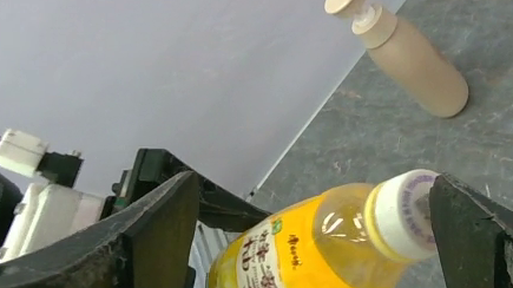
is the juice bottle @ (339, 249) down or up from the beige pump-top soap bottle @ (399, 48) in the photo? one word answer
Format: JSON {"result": "down"}
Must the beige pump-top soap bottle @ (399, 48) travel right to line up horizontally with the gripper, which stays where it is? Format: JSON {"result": false}
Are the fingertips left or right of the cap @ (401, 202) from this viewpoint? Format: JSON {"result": "left"}
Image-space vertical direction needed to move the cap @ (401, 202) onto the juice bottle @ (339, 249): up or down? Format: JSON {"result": "down"}
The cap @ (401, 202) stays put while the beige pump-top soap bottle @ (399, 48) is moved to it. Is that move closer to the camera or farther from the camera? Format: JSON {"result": "closer"}
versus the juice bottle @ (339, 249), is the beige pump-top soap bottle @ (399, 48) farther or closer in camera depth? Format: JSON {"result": "farther"}
